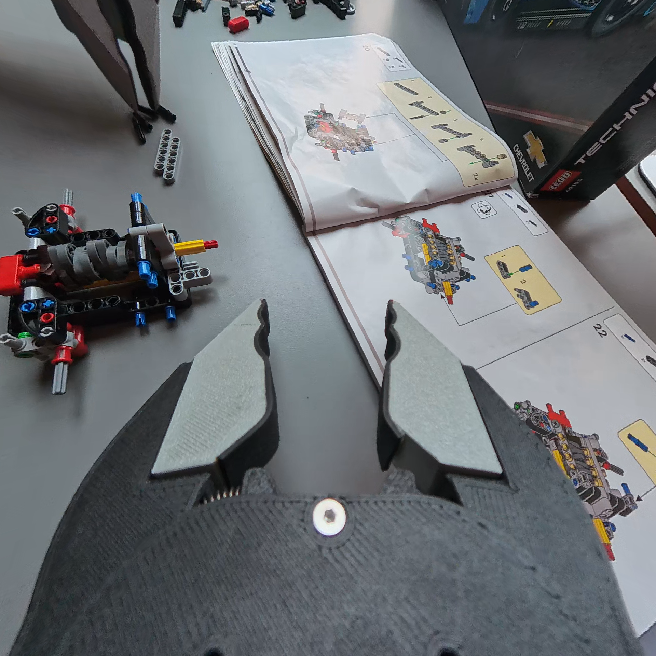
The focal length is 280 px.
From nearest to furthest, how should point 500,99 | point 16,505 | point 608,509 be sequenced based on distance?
point 16,505 < point 608,509 < point 500,99

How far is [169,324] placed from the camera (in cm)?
16.5

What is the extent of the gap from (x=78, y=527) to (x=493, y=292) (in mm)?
226

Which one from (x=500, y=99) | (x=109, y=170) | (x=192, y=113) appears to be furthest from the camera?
(x=500, y=99)

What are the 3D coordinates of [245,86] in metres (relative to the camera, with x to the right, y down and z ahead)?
(-0.077, -0.227, 0.258)

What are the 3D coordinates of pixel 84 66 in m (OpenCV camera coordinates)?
(-0.221, -0.238, 0.250)

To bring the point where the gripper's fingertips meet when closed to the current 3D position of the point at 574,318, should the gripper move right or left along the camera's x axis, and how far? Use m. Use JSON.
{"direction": "right", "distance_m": 0.173}

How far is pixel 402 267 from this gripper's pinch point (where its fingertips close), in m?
0.074

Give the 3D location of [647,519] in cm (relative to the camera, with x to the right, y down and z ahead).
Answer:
(16.9, 10.2, 14.6)

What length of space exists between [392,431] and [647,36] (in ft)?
0.900

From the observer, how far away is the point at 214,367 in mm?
90

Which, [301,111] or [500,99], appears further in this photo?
[500,99]

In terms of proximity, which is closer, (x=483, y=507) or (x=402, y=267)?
(x=483, y=507)

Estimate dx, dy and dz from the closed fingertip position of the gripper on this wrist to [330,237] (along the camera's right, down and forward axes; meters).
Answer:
(0.002, -0.051, 0.046)

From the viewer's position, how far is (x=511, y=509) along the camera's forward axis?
0.179ft

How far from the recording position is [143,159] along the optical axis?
214mm

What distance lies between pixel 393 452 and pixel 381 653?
0.127 feet

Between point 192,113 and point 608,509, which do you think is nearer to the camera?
point 608,509

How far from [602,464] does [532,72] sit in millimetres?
309

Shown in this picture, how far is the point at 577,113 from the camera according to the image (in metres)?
0.199

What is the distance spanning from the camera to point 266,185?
21.8cm

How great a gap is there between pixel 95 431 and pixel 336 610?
155 mm

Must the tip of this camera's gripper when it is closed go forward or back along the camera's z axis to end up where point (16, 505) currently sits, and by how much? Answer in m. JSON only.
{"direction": "back", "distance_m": 0.029}

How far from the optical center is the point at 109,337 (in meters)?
0.158

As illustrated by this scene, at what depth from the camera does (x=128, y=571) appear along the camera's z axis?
0.142 ft

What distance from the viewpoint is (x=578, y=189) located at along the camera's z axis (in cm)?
23.5

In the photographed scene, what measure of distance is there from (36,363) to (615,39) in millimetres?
399
